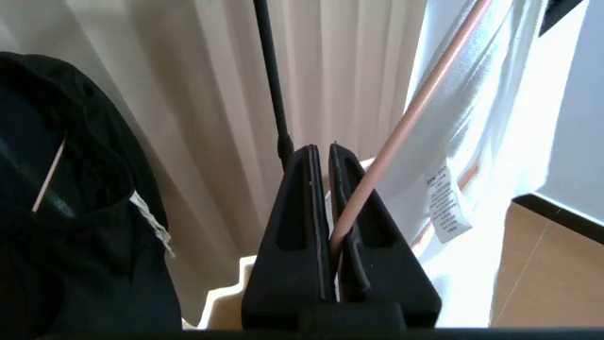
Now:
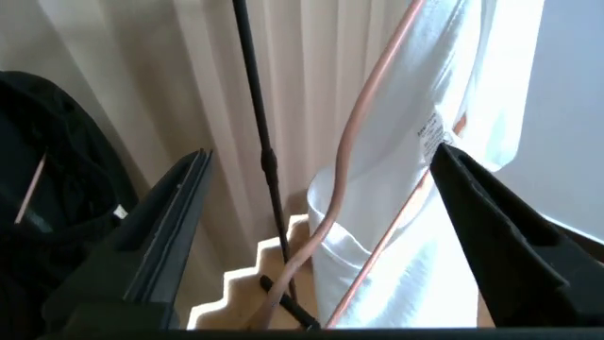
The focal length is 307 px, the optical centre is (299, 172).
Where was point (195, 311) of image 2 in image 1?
[212, 294]
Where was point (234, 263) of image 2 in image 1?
[250, 250]
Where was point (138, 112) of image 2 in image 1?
[155, 98]
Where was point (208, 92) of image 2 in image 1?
[224, 77]
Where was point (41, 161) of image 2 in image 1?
[61, 146]
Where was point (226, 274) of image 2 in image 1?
[241, 260]
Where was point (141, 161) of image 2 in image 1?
[158, 146]
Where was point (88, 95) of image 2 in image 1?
[106, 80]
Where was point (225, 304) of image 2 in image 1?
[240, 289]
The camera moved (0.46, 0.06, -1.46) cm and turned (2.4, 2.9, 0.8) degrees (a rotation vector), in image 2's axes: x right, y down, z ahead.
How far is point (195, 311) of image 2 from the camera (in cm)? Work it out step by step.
Match in image 1: (212, 294)
Lens distortion: small
Without the rotation = (212, 294) rotated by (-2.4, -2.9, -0.8) degrees = (195, 313)
Disparity in y = 313 - 311 = 2 px, too small to triangulate
Estimated depth ≈ 124.1 cm
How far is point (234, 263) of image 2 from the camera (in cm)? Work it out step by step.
Match in image 1: (250, 250)
Lens distortion: small
Without the rotation = (250, 250) rotated by (-2.4, -2.9, -0.8) degrees = (234, 265)
Disparity in y = 265 - 263 = 2 px, too small to triangulate
Estimated depth ≈ 127.6 cm
